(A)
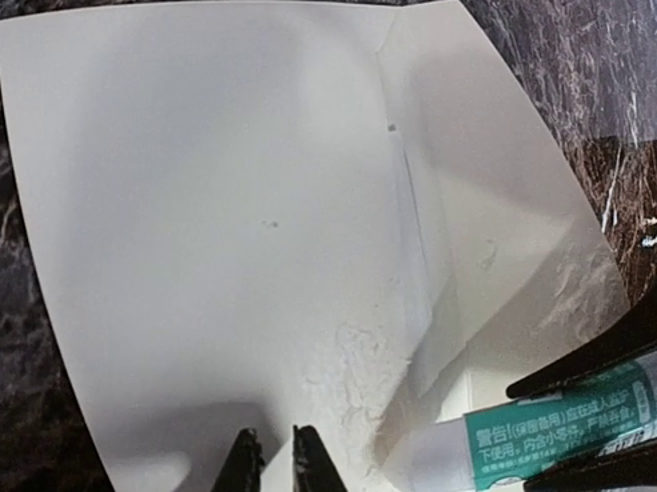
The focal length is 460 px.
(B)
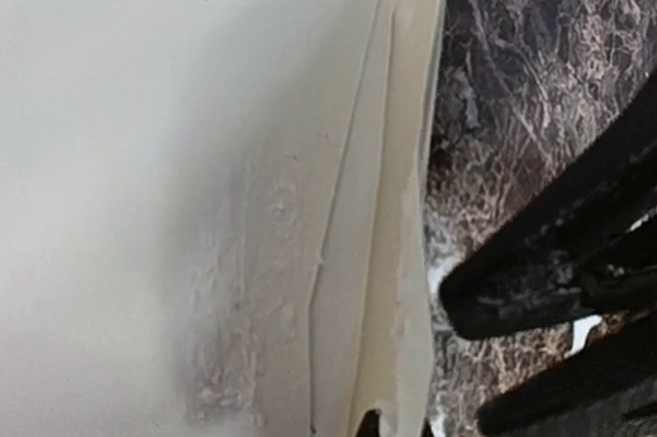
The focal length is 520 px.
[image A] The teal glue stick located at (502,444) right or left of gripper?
right

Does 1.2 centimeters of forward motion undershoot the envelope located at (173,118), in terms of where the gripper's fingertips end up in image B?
yep

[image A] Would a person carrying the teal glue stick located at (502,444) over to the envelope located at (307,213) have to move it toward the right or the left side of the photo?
left

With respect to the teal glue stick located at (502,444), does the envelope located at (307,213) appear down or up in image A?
up

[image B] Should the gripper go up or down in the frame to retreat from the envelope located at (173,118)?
down

